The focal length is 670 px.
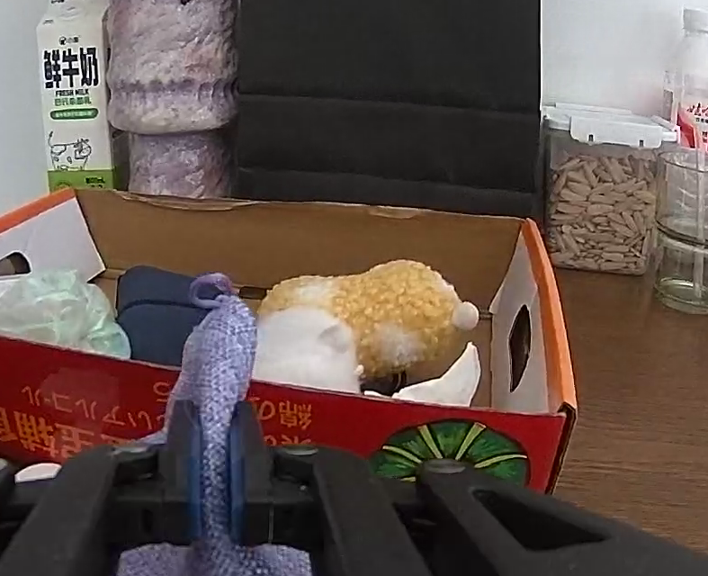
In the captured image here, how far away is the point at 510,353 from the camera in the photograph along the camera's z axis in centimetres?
34.0

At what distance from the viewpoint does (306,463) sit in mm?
98

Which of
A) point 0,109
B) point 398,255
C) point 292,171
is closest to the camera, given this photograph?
point 398,255

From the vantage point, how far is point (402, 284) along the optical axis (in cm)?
32.0

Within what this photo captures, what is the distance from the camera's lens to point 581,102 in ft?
1.940

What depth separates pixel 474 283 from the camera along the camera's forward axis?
433 mm

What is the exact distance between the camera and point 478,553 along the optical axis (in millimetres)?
72

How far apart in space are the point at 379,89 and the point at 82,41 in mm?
296

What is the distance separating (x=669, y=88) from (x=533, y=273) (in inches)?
12.25

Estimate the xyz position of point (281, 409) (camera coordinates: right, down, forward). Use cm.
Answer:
(-2.4, 4.1, 22.4)

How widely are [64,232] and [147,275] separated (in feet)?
0.348

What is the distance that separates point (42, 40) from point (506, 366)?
20.83 inches

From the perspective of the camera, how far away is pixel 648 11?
54.5 centimetres

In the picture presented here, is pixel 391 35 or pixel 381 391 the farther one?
pixel 391 35

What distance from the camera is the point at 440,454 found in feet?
0.724

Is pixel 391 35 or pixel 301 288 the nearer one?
pixel 301 288

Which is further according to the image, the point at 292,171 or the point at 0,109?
the point at 0,109

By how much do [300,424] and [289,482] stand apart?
0.128 meters

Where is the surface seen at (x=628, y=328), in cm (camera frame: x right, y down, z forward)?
(19.3, 2.9, 44.0)

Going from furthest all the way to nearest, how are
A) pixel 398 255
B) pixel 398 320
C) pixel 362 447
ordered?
pixel 398 255 → pixel 398 320 → pixel 362 447

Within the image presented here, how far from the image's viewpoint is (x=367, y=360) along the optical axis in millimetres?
314

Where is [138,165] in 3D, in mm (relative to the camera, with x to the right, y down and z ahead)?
(-201, -116, 599)

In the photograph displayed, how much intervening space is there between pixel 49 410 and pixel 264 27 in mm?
389
